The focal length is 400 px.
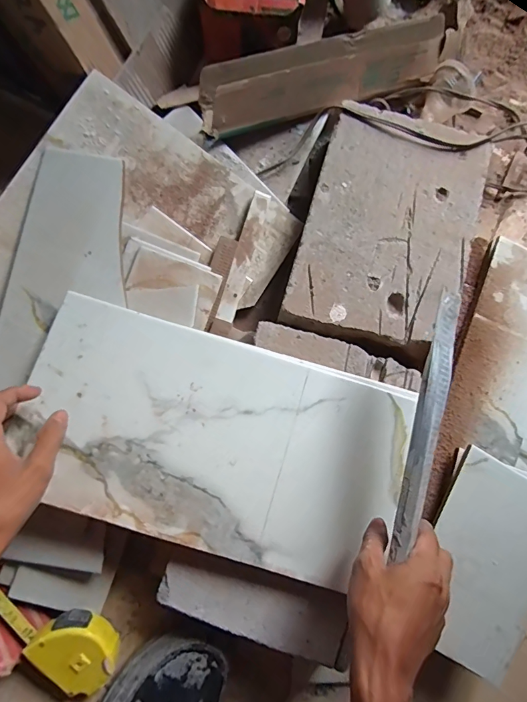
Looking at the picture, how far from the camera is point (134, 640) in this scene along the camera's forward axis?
44.3 centimetres

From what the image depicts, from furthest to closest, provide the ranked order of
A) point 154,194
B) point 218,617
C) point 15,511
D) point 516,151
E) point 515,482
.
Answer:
point 516,151 → point 154,194 → point 515,482 → point 218,617 → point 15,511

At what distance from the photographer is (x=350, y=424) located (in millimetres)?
407

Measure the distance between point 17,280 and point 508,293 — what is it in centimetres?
57.5

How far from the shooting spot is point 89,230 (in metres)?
0.43

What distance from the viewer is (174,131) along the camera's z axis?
0.49 meters

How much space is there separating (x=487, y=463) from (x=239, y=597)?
291 mm

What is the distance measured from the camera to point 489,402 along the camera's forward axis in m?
0.47

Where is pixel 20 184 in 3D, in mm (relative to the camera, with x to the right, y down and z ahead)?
(-272, -187, 449)

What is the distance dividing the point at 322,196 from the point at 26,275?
34.8 cm

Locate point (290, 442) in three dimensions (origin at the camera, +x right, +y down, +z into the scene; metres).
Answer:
(0.027, 0.091, 0.400)

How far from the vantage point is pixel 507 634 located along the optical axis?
409 mm

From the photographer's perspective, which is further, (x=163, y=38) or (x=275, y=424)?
(x=163, y=38)

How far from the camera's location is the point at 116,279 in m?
0.43

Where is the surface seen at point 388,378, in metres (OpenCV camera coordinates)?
(0.137, 0.030, 0.442)

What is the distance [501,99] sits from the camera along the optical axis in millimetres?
599

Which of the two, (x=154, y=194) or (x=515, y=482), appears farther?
(x=154, y=194)

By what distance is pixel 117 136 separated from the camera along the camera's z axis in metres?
0.47

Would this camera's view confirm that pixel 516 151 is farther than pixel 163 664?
Yes

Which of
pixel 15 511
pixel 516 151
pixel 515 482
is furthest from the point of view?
pixel 516 151

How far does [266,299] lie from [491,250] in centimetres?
29.5

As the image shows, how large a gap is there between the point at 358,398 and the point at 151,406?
0.21 m

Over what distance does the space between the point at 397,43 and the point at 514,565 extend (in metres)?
0.64
